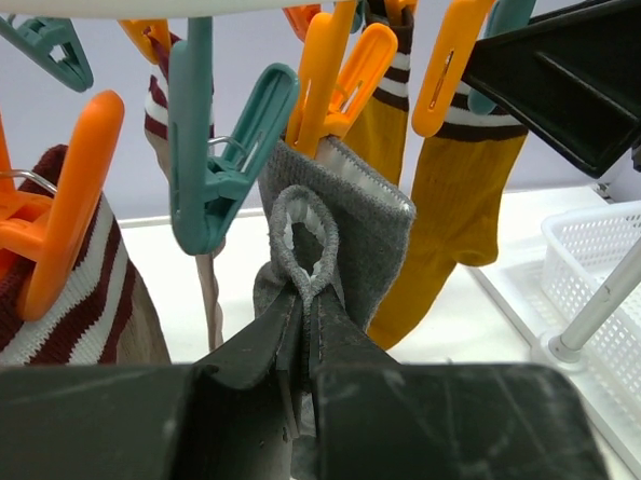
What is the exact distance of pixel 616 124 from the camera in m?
0.155

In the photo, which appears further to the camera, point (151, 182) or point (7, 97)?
point (151, 182)

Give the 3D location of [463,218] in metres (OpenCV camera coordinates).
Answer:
(0.104, -0.016, 0.304)

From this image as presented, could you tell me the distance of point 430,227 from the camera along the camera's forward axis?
1.042 feet

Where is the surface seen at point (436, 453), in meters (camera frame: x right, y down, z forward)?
(0.008, 0.015, 0.030)

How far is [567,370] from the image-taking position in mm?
472

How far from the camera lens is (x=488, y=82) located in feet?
0.586

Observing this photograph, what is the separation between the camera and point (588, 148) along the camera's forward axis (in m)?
0.163

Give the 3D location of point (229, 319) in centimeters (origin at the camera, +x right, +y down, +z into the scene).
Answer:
(-11.0, 9.6, 50.9)

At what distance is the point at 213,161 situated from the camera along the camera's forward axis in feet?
0.388

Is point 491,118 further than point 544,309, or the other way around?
point 544,309

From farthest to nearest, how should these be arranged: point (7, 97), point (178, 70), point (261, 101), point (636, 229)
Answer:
point (636, 229)
point (7, 97)
point (261, 101)
point (178, 70)

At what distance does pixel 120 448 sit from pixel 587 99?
186 millimetres

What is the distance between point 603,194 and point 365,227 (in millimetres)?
873

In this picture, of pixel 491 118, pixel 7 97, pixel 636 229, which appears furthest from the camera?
pixel 636 229

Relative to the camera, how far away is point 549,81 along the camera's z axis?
16.4 centimetres

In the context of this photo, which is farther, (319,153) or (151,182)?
(151,182)

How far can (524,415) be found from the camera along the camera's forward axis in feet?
0.102

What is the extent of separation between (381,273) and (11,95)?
0.533 meters

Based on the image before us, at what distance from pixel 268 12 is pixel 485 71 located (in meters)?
0.380

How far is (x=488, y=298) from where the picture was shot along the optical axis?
57.3 centimetres

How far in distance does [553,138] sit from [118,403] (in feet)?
0.601

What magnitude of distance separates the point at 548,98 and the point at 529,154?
2.067ft
